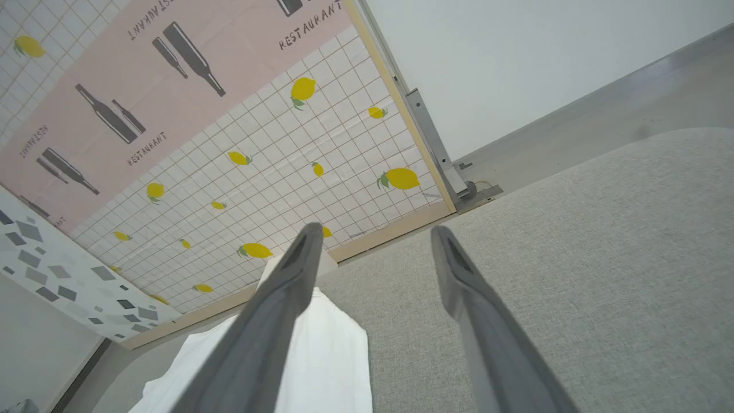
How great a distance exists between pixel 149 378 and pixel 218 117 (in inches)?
24.23

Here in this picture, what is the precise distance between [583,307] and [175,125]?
94.8 cm

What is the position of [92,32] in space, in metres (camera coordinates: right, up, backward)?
(-0.672, 0.419, -0.648)

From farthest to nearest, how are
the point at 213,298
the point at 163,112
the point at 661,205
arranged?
the point at 213,298 > the point at 163,112 > the point at 661,205

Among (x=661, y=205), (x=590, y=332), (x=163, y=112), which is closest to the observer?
(x=590, y=332)

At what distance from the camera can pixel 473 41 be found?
0.81 metres

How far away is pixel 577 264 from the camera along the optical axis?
0.24 metres

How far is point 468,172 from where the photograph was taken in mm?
1053

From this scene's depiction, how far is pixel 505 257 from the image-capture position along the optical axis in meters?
0.28

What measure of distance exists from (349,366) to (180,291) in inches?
47.59

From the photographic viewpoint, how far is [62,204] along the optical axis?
0.94 m

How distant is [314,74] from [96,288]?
1.34 m

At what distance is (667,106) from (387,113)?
80.2 centimetres

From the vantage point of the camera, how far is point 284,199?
0.91 metres

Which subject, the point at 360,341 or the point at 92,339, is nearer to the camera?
the point at 360,341

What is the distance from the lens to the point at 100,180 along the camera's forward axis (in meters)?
0.88

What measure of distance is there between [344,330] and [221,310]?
118.0cm

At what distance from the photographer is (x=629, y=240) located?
0.762 ft

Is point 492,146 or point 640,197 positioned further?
point 492,146

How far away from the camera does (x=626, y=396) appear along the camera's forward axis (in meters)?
0.16

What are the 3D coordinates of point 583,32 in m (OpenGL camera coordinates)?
(0.629, 0.500, -0.791)

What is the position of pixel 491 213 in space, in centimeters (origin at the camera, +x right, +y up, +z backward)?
(15.4, -1.1, -34.7)

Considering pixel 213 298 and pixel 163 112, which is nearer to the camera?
pixel 163 112
